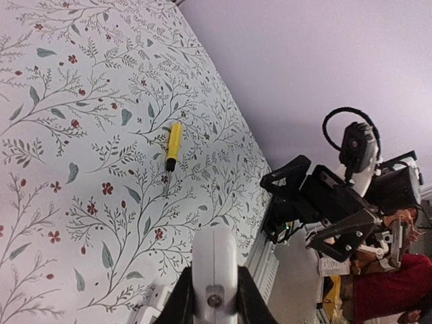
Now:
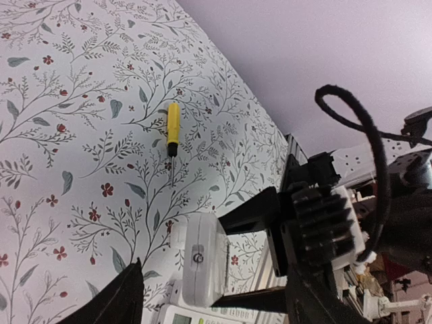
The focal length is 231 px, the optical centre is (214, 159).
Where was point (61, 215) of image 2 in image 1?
[62, 202]
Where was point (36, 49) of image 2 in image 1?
[64, 46]
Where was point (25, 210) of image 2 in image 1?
[29, 190]
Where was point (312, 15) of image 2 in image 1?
[315, 61]
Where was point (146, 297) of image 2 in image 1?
[127, 295]
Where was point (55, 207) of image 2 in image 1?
[58, 193]
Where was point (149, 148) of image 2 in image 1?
[150, 159]
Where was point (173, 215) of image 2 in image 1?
[162, 224]
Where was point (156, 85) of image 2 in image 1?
[164, 104]
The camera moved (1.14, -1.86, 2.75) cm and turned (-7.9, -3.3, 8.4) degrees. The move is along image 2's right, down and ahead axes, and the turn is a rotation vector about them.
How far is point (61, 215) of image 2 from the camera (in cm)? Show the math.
In image 1: (62, 202)
Lens distortion: too large to triangulate
Depth ≈ 19.8 cm
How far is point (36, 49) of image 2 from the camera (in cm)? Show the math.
In image 1: (64, 46)
Lens distortion: too large to triangulate
Depth ≈ 22.9 cm
